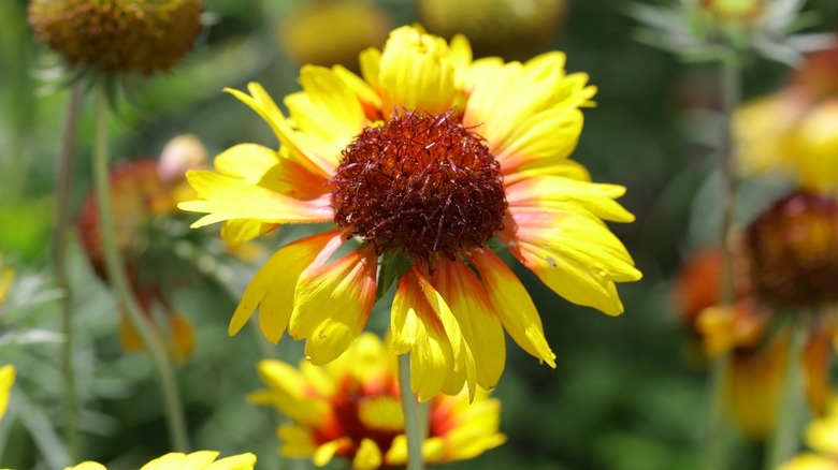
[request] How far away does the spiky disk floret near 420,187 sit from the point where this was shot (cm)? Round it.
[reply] 23
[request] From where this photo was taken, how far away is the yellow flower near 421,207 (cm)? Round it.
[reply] 23
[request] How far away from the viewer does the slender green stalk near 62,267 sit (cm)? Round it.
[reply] 27
